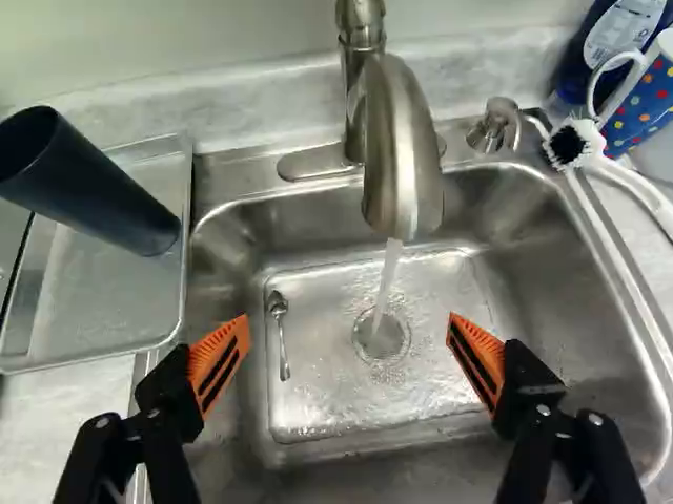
> The faucet at (405,146) — depth?
It's roughly 5.5 inches from the lens.
> how far away is the spoon at (281,331) from the camera in this shot
Estimated at 18.6 inches.
> What's the range from the camera to the metal tray at (101,298)?
It's 12.6 inches away.
